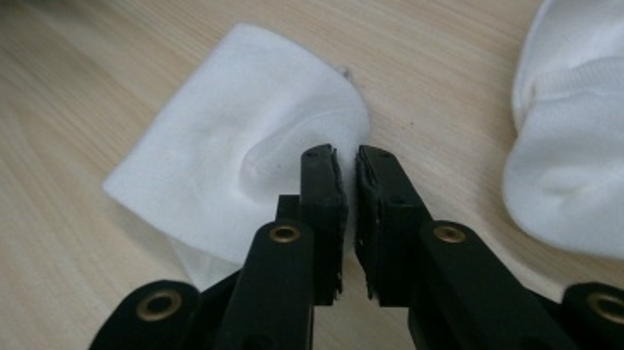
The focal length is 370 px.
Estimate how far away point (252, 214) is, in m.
0.10
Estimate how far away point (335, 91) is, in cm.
11.0
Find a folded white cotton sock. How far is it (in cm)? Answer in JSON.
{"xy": [233, 144], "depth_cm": 11.1}
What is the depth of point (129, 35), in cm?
18.2
